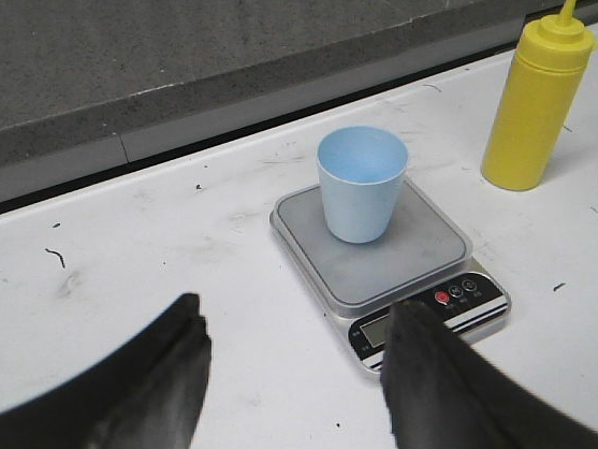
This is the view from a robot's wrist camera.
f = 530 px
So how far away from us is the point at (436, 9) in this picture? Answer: about 657 mm
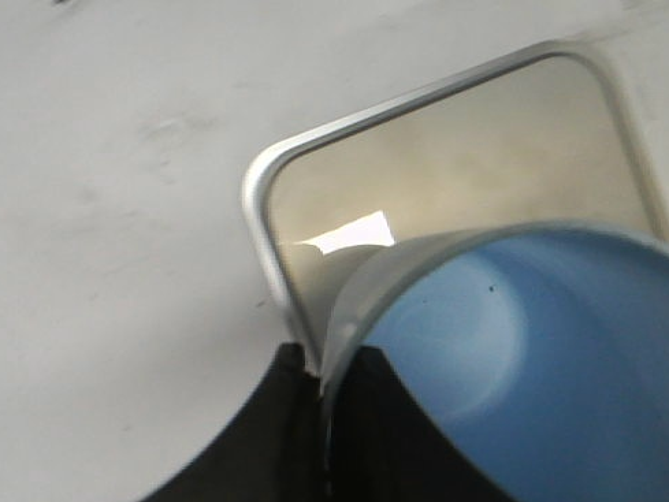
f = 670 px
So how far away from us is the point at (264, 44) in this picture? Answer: about 271 mm
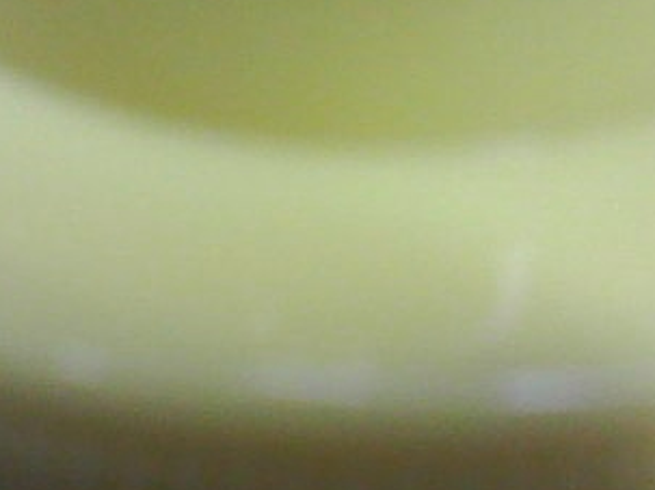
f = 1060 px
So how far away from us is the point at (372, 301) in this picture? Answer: about 189 mm
